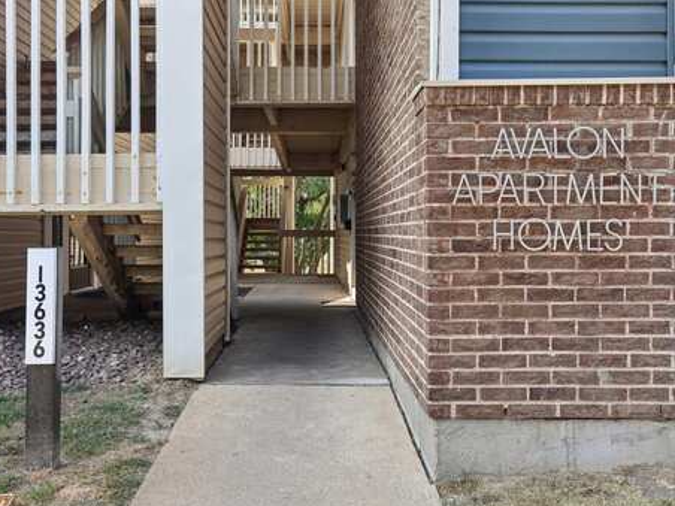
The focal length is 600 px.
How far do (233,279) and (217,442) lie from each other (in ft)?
10.9

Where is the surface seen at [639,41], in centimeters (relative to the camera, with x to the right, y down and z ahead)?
(135, -94, 268)

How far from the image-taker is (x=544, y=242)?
264cm

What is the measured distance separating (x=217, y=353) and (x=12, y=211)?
1789 mm

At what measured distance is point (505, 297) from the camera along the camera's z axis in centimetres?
264

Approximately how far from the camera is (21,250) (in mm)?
7272

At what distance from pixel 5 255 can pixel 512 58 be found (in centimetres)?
630

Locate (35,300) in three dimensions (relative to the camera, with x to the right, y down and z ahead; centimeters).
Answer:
(-132, 21, 262)

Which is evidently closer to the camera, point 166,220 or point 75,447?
point 75,447

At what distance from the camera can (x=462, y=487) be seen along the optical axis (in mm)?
2515

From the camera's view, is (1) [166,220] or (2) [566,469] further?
(1) [166,220]

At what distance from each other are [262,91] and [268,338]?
2802 millimetres

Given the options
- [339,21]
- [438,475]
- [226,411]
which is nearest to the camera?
[438,475]

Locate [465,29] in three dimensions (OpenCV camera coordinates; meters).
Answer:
(0.56, -0.98, 2.62)

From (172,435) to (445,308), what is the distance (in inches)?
61.2

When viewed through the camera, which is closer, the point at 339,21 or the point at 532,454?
the point at 532,454

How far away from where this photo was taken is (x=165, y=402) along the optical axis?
360 cm

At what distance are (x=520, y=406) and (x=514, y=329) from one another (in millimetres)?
335

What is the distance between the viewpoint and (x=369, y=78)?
535 cm

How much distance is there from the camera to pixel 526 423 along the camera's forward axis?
2.64 metres

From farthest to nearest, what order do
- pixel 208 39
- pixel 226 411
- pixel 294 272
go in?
pixel 294 272 > pixel 208 39 > pixel 226 411

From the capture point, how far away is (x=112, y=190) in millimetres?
3999

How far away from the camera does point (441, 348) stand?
8.59 feet
